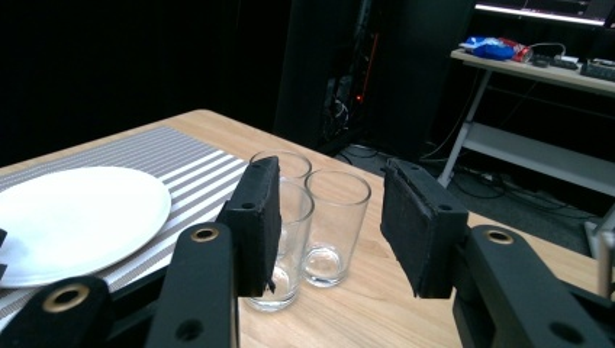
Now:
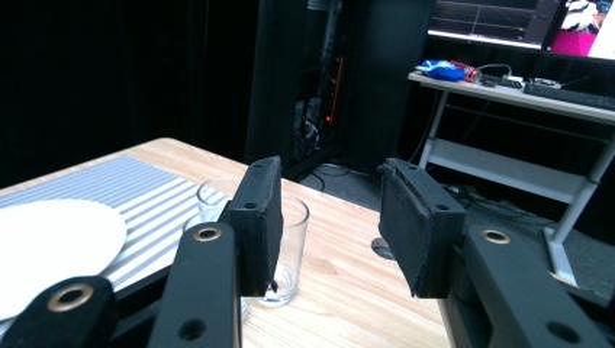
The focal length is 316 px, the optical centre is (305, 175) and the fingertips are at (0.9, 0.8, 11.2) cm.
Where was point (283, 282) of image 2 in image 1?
[334, 263]
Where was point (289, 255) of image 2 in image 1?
[338, 236]
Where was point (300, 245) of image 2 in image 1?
[355, 226]
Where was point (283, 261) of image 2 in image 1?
[333, 242]
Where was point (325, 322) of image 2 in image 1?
[379, 307]
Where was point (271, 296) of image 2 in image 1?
[320, 277]
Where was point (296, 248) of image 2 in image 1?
[348, 229]
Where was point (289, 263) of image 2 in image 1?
[338, 244]
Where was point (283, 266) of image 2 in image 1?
[334, 247]
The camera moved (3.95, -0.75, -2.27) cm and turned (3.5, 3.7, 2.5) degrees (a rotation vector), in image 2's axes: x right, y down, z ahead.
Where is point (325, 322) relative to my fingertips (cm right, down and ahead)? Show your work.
In image 1: (379, 307)
Lens distortion: small
With the camera's turn undone = (379, 307) rotated by (-3.5, -3.7, -2.5) degrees = (366, 325)
Parallax in x = 366 - 325 = 41 px
Pixels from centre = 366 - 305 = 61 px
Depth = (focal length * move right - pixels from centre * move ahead) / parallax = (316 * 3.95 - 61 * (-2.27)) / 41 = (1248.2 - (-138.47)) / 41 = 1386.67 / 41 = 33.8 cm
Right of the camera ≈ 2.1 cm
Down from the camera ≈ 16.0 cm
Offset = (right, down, depth) - fingertips = (2.1, 16.0, 33.8) - (0.9, 0.8, 11.2) = (1.2, 15.2, 22.6) cm
Is that point where the fingertips would close? no
